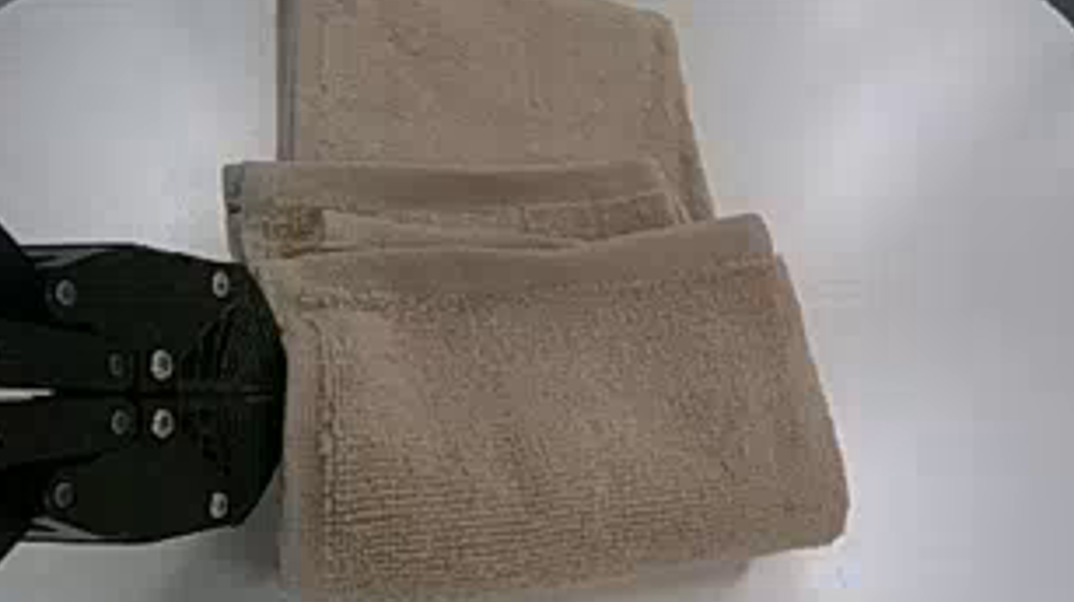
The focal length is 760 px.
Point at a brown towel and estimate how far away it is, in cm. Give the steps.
Pixel: (449, 68)
Edge pixels: (282, 49), (687, 109)
Apparent size = √((687 − 282)² + (109 − 49)²) = 409 px
Real size ≈ 17.9 cm
Distance = focal length × real size ÷ apparent size = 760 × 17.9 ÷ 409 = 33.3 cm
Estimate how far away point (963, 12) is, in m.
0.620
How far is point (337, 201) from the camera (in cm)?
24.8
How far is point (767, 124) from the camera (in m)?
0.414
